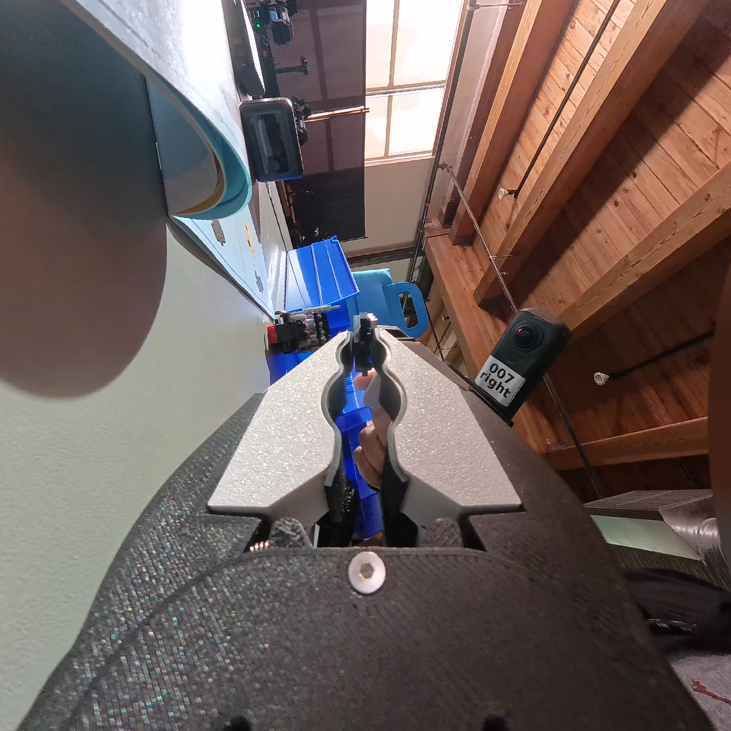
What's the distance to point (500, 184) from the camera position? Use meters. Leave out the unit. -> 3.99
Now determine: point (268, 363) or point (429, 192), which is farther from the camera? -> point (429, 192)
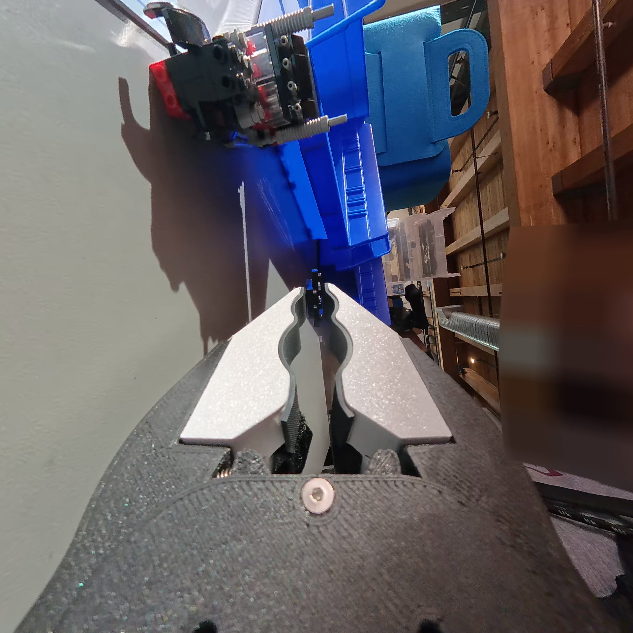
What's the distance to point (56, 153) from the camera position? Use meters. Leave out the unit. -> 0.07
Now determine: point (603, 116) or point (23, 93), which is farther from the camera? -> point (603, 116)
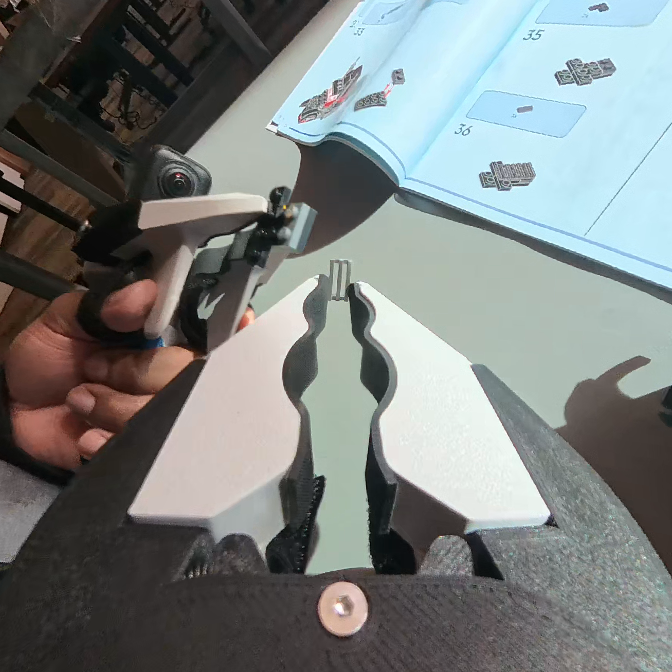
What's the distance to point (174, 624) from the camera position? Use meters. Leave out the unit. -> 0.05
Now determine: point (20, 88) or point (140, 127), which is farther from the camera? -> point (140, 127)
